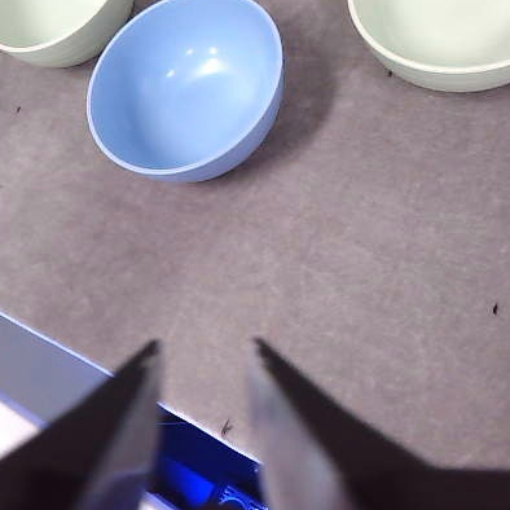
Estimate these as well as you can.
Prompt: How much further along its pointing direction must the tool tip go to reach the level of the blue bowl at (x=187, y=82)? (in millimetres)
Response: 329 mm.

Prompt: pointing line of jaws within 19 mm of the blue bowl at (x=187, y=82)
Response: No.

